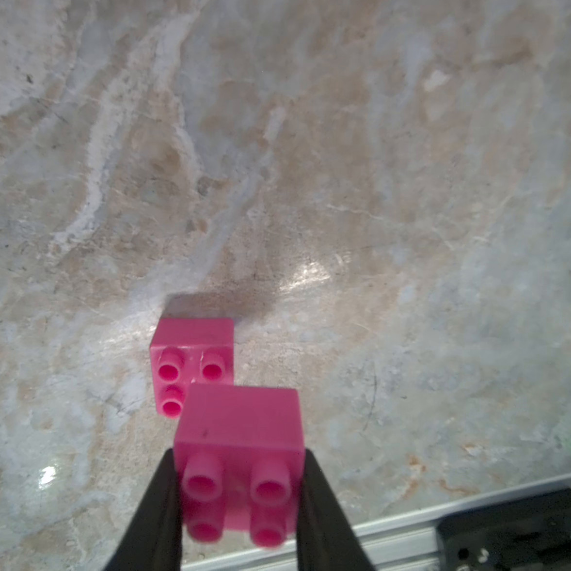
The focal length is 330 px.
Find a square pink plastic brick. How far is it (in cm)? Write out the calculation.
Location: (240, 430)
Edge pixels: (175, 462), (303, 469)
Size in pixels = √((303 - 175)² + (469 - 462)²) = 128 px
Real size ≈ 3.1 cm
Depth = focal length × real size / size in pixels = 330 × 3.1 / 128 = 8.0 cm
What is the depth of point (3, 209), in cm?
12.0
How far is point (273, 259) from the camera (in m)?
0.13
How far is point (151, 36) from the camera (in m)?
0.10
